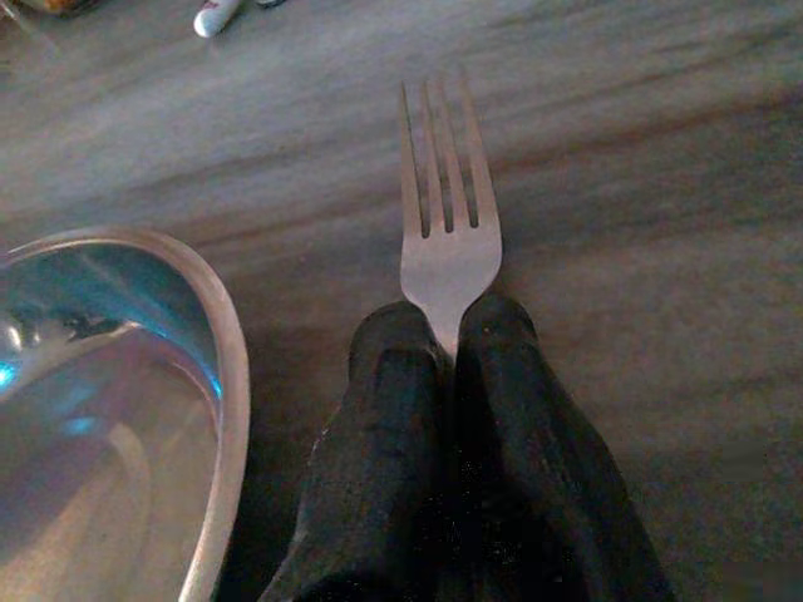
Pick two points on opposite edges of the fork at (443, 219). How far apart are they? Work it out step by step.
Real size ≈ 2.2 cm
Endpoints: (404, 220), (498, 219)
Size in the image = √((498 - 404)² + (220 - 219)²) = 94 px
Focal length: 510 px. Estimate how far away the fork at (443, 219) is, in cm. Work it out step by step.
Depth = focal length × real size / size in the image = 510 × 2.2 / 94 = 11.9 cm
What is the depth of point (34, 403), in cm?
12.9
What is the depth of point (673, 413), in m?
0.08
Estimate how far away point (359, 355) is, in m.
0.08
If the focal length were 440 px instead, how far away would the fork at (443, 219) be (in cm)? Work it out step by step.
Depth = focal length × real size / size in the image = 440 × 2.2 / 94 = 10.3 cm
